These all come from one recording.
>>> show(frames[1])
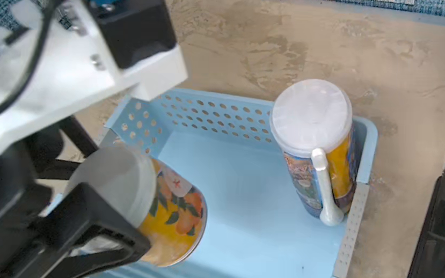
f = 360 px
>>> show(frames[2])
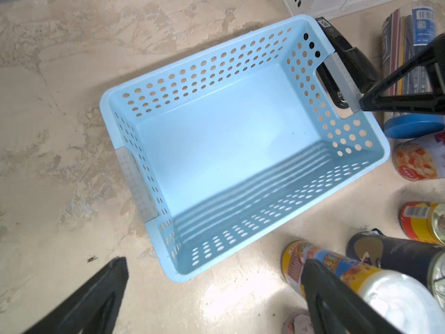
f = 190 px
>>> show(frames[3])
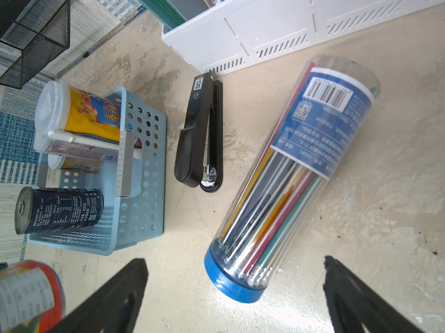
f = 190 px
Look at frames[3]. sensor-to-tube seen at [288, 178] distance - 158 mm.
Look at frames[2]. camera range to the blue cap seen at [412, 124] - 282 mm.
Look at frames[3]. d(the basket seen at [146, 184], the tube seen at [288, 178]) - 211 mm.
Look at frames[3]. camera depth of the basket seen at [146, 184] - 285 mm.
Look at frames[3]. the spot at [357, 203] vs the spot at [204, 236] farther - The spot at [204, 236].
